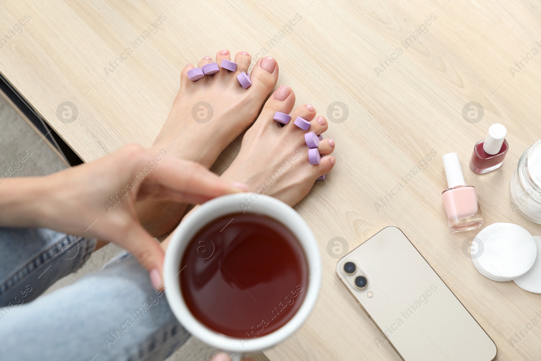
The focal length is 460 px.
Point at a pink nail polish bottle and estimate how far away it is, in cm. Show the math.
Position in the image: (460, 197)
Opposite edges: (448, 153), (467, 230)
Span in pixels = √((467 − 448)² + (230 − 153)²) = 79 px
Actual span ≈ 7.0 cm
Depth = focal length × actual span ÷ span in pixels = 460 × 7.0 ÷ 79 = 40.8 cm
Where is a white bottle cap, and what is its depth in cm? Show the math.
Position in the image: (453, 170)
Opposite edges: (448, 153), (457, 186)
Span in pixels = √((457 − 448)² + (186 − 153)²) = 34 px
Actual span ≈ 3.0 cm
Depth = focal length × actual span ÷ span in pixels = 460 × 3.0 ÷ 34 = 40.6 cm
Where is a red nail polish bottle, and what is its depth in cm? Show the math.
Position in the image: (490, 150)
Opposite edges: (477, 173), (503, 126)
Span in pixels = √((503 − 477)² + (173 − 126)²) = 54 px
Actual span ≈ 4.6 cm
Depth = focal length × actual span ÷ span in pixels = 460 × 4.6 ÷ 54 = 39.2 cm
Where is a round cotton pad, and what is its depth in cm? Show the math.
Position in the image: (503, 251)
Opposite edges: (472, 257), (537, 247)
Span in pixels = √((537 − 472)² + (257 − 247)²) = 66 px
Actual span ≈ 5.7 cm
Depth = focal length × actual span ÷ span in pixels = 460 × 5.7 ÷ 66 = 39.7 cm
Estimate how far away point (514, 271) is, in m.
0.393
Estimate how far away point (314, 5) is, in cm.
44.9
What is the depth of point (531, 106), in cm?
42.0
